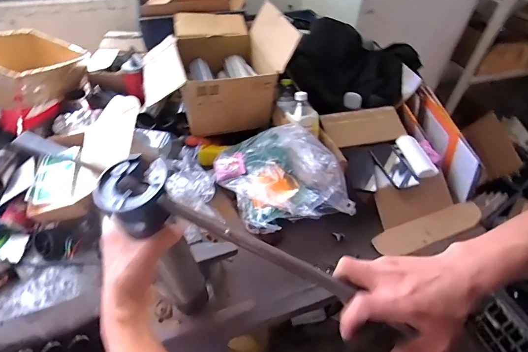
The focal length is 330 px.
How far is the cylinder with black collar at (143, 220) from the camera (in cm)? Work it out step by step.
Endpoints: (134, 155), (189, 315)
True size: about 25.2 cm
Apparent size = sqrt((189 - 134)^2 + (315 - 155)^2) = 169 px
Distance from the camera = focal length * true size / apparent size = 330 * 25.2 / 169 = 49.2 cm
